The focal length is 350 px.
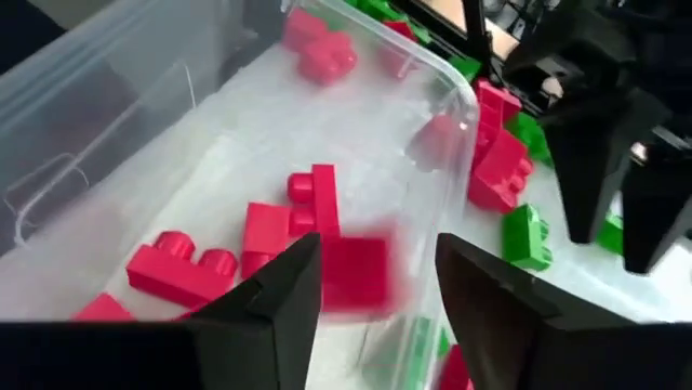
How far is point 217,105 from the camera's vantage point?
32.8cm

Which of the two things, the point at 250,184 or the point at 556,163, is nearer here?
the point at 556,163

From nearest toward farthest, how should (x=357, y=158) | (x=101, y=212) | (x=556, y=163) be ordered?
(x=556, y=163) → (x=101, y=212) → (x=357, y=158)

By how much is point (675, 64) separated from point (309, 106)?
27.9cm

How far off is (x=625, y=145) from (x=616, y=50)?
1.89 inches

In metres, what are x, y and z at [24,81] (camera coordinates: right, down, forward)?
(-0.115, -0.041, 0.125)

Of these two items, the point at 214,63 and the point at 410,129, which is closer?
the point at 214,63

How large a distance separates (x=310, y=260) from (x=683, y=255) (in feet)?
1.945

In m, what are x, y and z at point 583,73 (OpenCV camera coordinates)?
(0.125, -0.064, 0.180)

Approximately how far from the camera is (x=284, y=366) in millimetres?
66

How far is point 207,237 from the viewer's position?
269mm

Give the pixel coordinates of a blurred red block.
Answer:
(355, 271)

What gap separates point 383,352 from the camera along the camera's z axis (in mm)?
274

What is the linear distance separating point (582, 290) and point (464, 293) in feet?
1.231

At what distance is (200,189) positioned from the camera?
285 mm

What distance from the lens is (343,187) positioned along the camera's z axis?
333 mm

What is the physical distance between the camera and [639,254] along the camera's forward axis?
19.8 centimetres

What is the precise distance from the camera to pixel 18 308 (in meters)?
0.213
